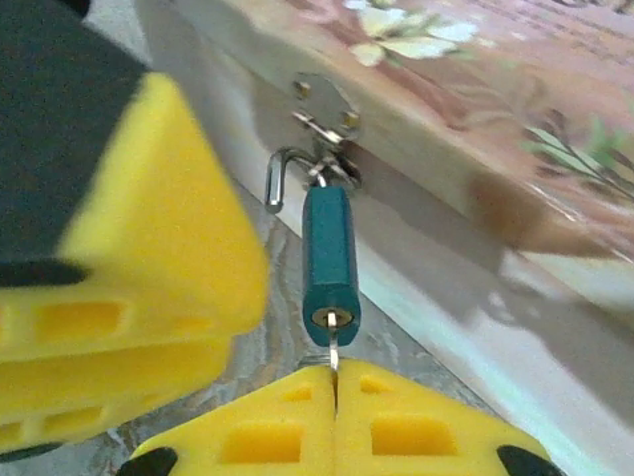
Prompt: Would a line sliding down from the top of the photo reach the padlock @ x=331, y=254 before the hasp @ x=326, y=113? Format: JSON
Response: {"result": "no"}

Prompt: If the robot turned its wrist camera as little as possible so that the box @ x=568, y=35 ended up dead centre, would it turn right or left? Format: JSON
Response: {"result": "right"}

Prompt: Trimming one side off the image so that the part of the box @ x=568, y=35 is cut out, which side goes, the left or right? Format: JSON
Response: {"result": "right"}

